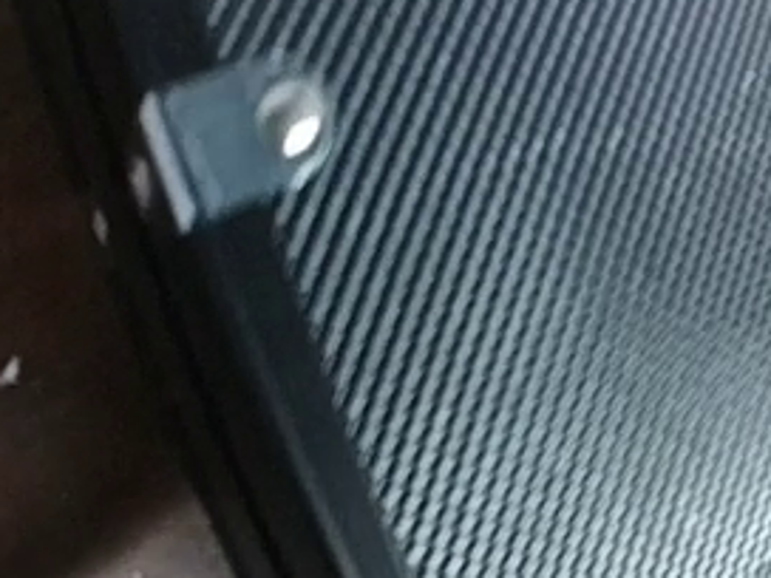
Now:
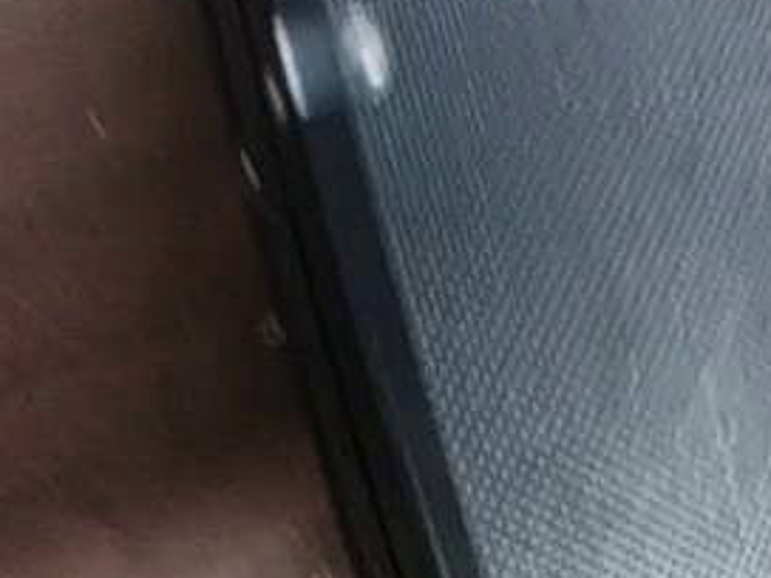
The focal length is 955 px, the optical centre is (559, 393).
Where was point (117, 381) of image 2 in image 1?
out of view
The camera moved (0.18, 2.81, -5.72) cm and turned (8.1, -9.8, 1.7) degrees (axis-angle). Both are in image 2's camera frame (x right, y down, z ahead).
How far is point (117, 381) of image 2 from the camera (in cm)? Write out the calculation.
In image 1: out of view, so can't triangulate
Depth by eye ≈ 17.2 cm
